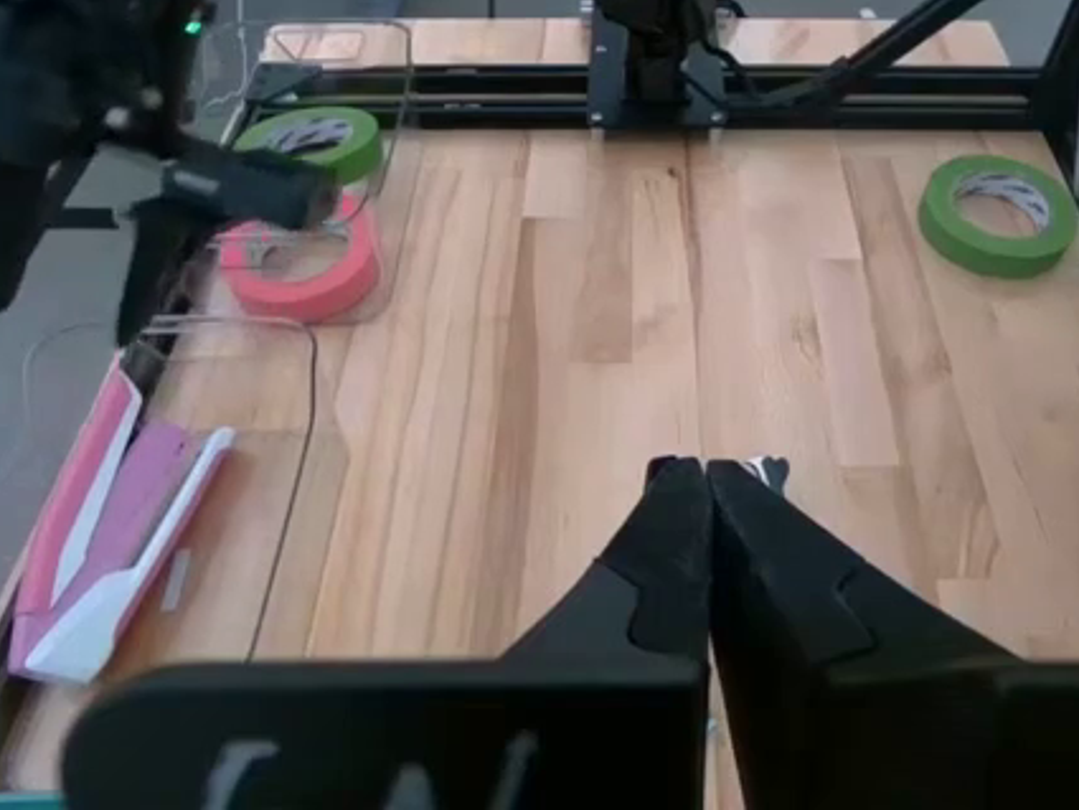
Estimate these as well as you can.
Suppose the robot picks up the pink staple remover near (115, 514), then the green tape roll near (996, 255). Which way does its hand move between the picks, right or left?
right
If the green tape roll near (996, 255) got shoved toward the pink staple remover near (115, 514), would it move to the right from the camera's view?
no
